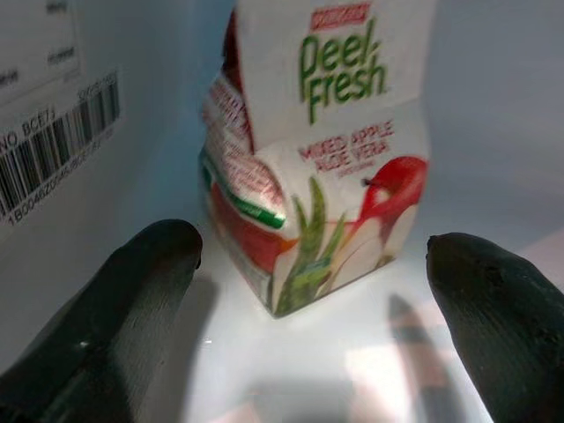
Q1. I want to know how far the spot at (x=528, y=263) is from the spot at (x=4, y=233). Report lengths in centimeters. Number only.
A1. 11.7

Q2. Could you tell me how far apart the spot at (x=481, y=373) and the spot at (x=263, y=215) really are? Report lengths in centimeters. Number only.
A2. 6.4

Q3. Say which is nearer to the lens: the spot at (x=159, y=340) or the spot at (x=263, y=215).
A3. spot at (x=159, y=340)

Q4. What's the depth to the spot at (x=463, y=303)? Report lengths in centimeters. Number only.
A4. 8.2

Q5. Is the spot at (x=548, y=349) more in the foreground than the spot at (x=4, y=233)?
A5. yes

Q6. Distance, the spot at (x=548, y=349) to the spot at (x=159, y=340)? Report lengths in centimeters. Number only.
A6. 7.4

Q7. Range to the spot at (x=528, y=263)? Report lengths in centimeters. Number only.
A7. 7.4

